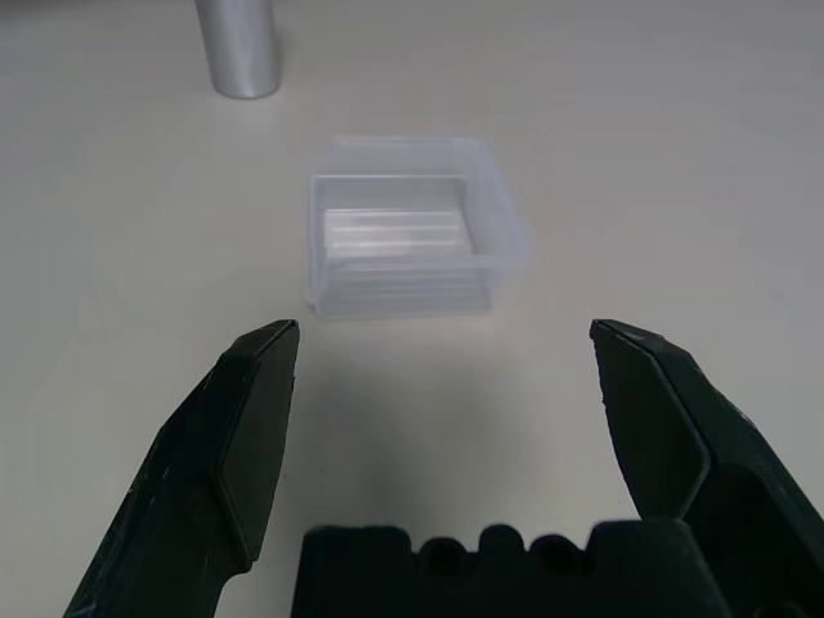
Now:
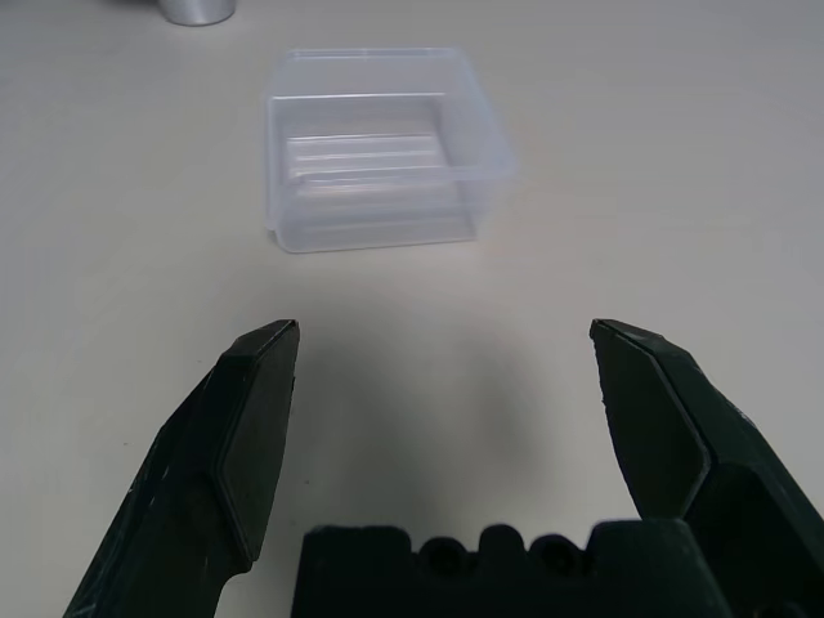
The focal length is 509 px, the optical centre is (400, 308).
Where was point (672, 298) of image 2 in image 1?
hidden
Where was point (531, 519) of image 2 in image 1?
hidden
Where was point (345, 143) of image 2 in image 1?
[378, 217]
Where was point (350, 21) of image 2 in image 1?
[385, 97]
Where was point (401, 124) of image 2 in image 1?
[428, 200]
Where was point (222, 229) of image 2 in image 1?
[266, 294]
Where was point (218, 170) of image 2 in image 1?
[264, 238]
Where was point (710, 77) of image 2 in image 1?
[715, 162]
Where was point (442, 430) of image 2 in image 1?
[456, 492]
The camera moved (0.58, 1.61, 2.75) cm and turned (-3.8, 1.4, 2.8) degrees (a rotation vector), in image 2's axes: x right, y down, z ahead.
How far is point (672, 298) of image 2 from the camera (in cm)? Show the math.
Match in image 1: hidden, so can't triangulate
Estimated depth: about 23.3 cm
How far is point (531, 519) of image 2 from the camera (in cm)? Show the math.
Match in image 1: hidden, so can't triangulate
Estimated depth: about 16.7 cm
